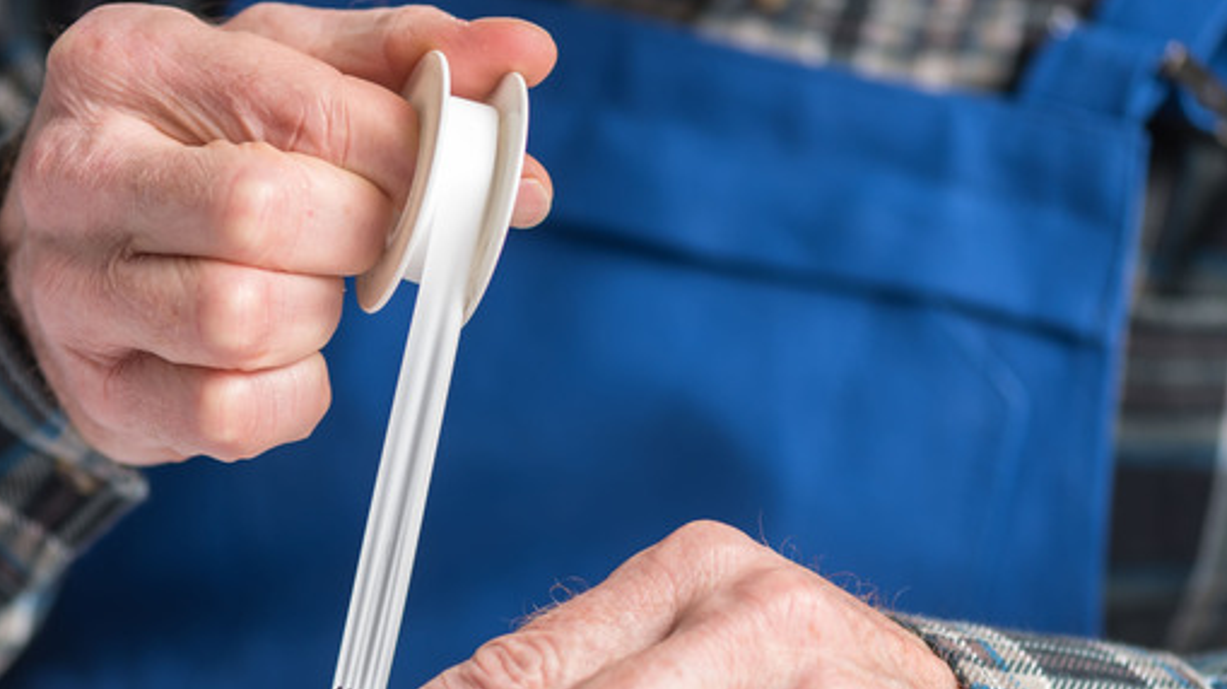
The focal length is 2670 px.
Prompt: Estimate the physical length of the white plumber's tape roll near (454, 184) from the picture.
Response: 1.9 inches

